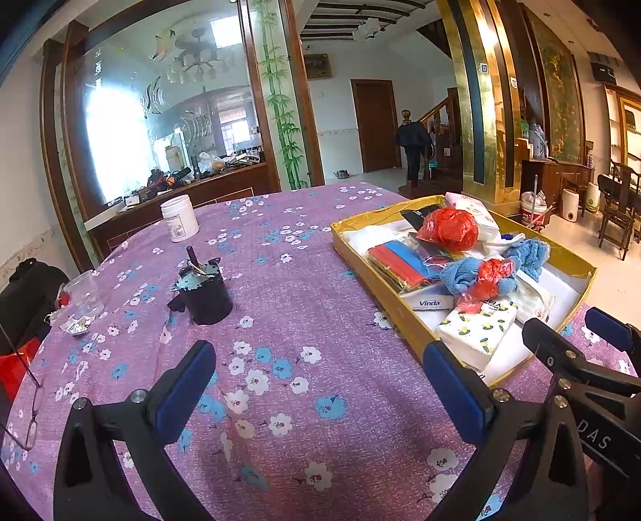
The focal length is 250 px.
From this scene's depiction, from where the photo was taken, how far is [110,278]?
454 mm

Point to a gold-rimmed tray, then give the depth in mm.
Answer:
(375, 281), 246 mm

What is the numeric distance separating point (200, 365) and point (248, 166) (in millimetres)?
1294

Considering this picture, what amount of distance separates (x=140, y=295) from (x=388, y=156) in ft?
17.521

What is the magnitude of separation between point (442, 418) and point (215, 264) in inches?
11.47

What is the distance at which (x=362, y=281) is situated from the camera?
30.6 cm

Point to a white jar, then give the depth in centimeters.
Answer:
(179, 219), 54.9 centimeters

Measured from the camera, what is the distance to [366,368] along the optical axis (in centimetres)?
19.3

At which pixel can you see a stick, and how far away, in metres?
(192, 256), 0.269 metres

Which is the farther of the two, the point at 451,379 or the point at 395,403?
the point at 395,403

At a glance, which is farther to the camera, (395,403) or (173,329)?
(173,329)

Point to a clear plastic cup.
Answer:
[82,291]

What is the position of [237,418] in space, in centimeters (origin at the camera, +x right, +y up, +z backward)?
(-6.5, -11.9, -16.4)

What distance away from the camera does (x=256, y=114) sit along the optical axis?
108.8 centimetres

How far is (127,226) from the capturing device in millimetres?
1089

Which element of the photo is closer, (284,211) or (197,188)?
(284,211)

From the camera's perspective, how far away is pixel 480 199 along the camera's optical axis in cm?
179.8

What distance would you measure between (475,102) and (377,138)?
3412 mm

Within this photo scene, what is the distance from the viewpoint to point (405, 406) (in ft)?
0.507

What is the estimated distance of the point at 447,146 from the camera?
9.863ft

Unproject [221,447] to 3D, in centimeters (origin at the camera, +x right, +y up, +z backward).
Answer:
(-7.4, -13.4, -13.9)
